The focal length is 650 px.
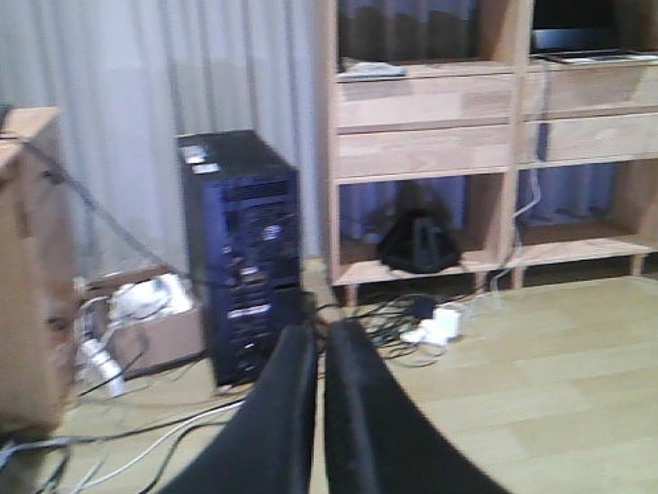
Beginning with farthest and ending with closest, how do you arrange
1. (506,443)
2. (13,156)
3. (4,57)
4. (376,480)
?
1. (4,57)
2. (506,443)
3. (13,156)
4. (376,480)

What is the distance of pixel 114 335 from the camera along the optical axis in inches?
71.28

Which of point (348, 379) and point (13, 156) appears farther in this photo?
point (13, 156)

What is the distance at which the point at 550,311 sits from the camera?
216.9 cm

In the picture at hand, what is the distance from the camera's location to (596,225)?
2.467m

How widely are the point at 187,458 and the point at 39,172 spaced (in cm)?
75.3

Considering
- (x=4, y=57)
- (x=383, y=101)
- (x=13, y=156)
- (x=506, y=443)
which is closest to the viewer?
(x=13, y=156)

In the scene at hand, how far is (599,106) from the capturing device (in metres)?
2.030

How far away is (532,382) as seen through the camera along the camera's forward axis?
1.837 metres

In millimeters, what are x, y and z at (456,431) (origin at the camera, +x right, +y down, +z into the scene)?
(311, 449, 1652)

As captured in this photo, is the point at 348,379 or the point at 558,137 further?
the point at 558,137

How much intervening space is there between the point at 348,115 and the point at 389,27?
42.4 centimetres

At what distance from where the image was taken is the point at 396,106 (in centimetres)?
189.2

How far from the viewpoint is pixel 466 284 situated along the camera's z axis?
2.335 meters

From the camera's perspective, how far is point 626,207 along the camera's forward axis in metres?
2.424

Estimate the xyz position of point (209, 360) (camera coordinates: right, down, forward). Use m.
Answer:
(-0.342, 0.326, 1.908)

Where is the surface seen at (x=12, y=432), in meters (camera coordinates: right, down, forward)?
(-0.759, 0.443, 1.611)

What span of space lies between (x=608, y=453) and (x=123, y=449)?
43.92 inches

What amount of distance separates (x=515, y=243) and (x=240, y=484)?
2318mm

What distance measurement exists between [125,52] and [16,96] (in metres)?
0.375

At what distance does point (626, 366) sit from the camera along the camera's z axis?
6.243 feet

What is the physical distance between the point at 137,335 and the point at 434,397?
0.821 metres

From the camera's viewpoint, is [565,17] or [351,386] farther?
[565,17]
